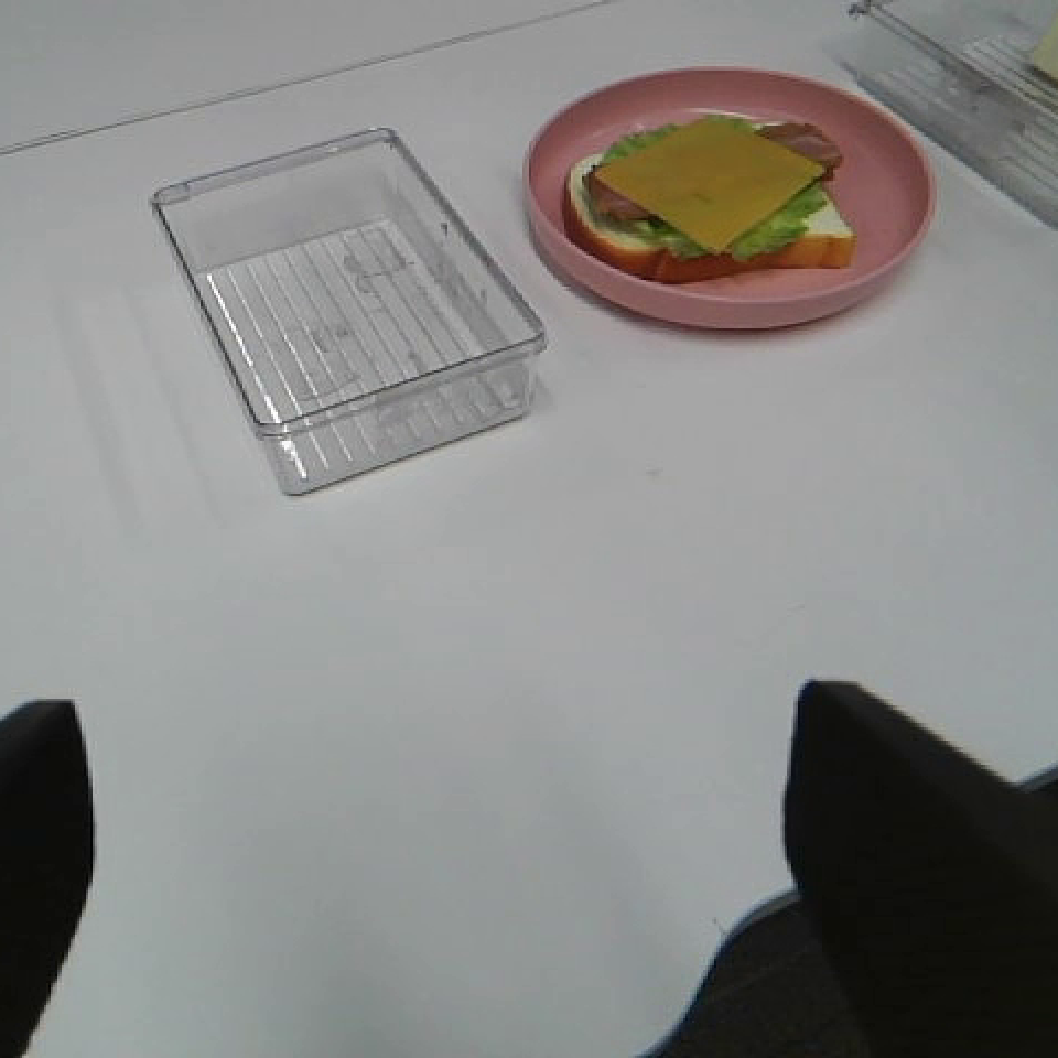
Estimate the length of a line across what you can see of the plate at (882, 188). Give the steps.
Physical span ~ 20.4 cm
Opposite edges: (527, 198), (933, 198)
Span in the image = 933 - 527 = 406 px
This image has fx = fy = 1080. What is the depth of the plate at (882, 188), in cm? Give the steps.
Distance = focal length * physical span / span in the image = 1080 * 20.4 / 406 = 54.3 cm
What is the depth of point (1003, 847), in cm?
8.3
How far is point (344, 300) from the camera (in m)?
0.564
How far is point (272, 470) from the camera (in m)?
0.485
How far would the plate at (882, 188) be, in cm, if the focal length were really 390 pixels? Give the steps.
Distance = focal length * physical span / span in the image = 390 * 20.4 / 406 = 19.6 cm
